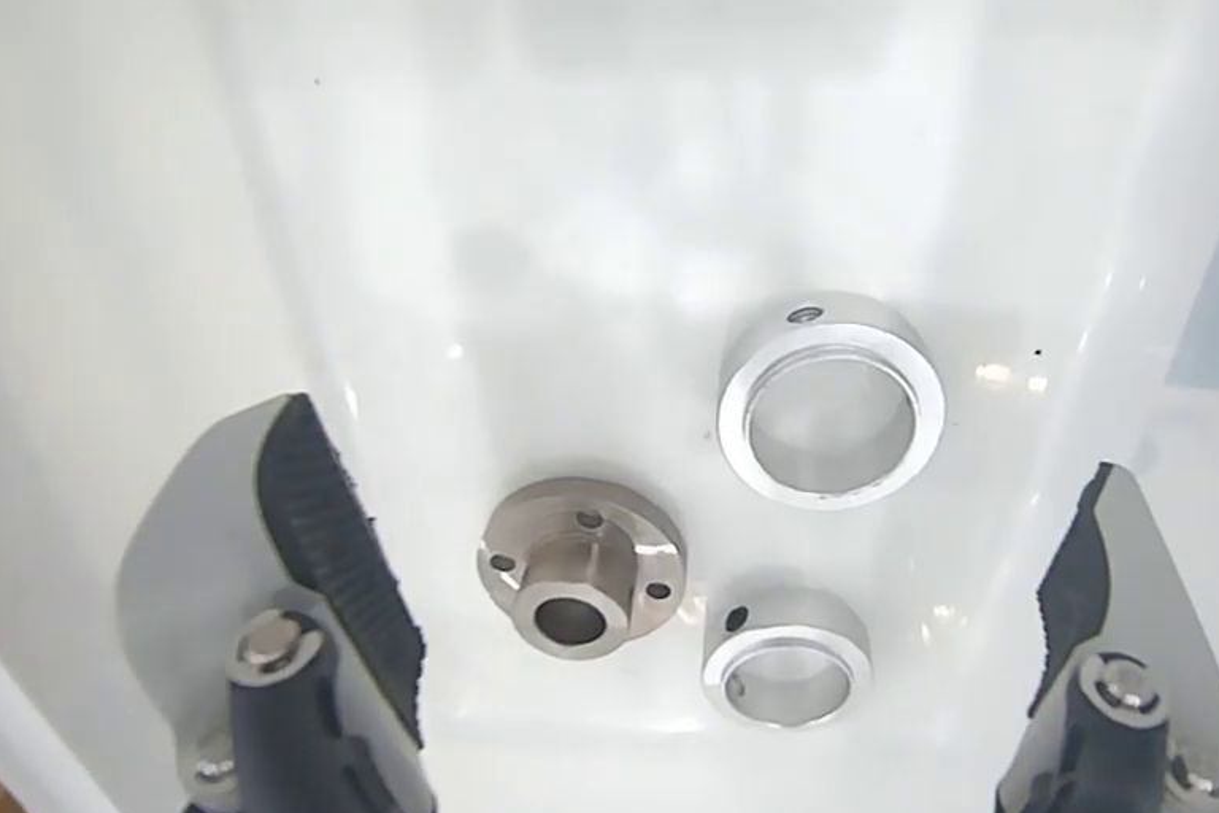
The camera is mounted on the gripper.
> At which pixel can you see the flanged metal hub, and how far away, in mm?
(578, 574), 183mm
